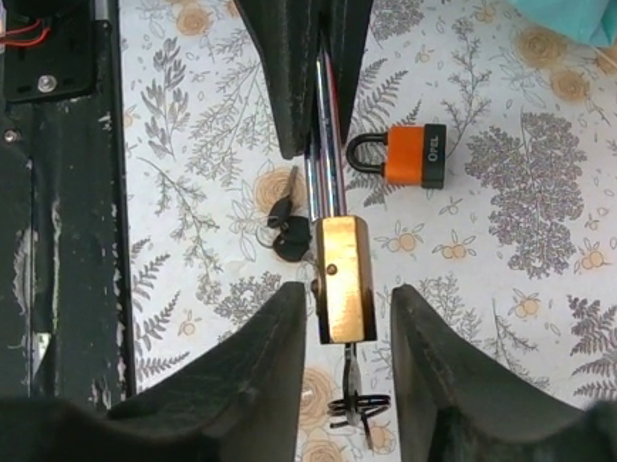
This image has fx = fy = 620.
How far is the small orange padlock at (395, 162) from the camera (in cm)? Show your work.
Real span ≈ 4.3 cm
Endpoints: (395, 127), (395, 184)
Span in pixels = 184 - 127 = 57 px
Depth = focal length × real span / span in pixels = 620 × 4.3 / 57 = 46.8 cm
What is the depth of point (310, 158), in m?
0.146
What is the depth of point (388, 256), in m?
0.433
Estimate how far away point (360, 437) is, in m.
0.391
